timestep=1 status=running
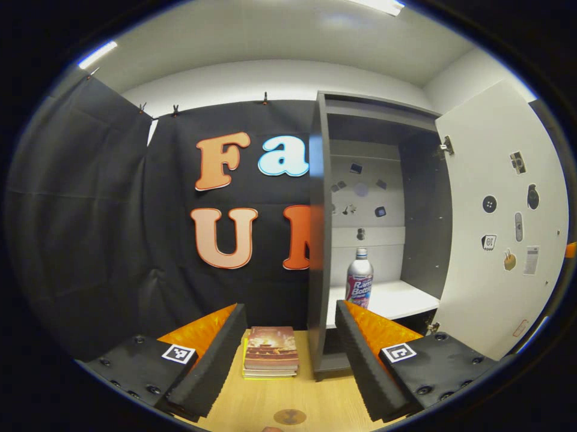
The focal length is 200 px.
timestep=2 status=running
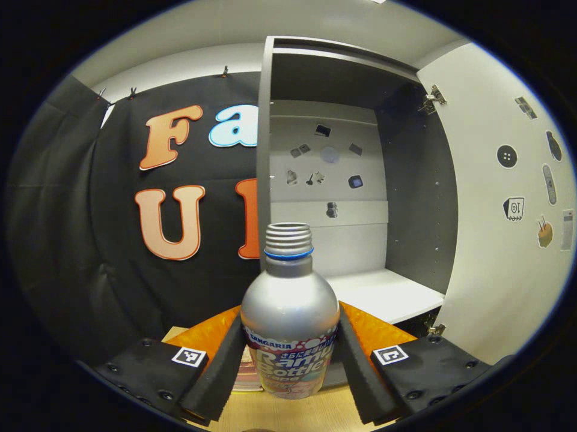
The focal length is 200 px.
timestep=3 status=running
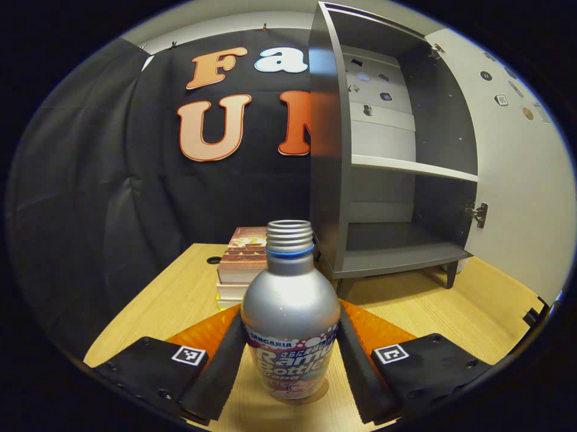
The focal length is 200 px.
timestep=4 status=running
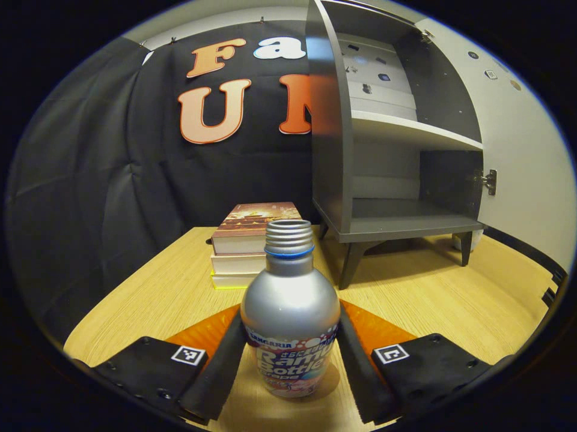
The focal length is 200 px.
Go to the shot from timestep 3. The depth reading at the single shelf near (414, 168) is 27.1 centimeters.
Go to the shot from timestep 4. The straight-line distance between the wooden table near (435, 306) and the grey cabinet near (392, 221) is 19.7 centimeters.
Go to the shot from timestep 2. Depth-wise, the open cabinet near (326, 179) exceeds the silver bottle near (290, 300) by 44.4 centimeters.
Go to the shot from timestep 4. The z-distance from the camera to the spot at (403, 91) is 44.9 centimeters.
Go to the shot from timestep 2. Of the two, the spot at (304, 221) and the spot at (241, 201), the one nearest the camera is the spot at (304, 221).
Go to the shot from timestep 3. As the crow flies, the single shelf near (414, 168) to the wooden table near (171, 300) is 59.7 centimeters.
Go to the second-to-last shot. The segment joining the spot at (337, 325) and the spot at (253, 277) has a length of 26.4 centimeters.
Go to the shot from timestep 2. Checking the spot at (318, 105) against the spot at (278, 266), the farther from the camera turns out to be the spot at (318, 105).
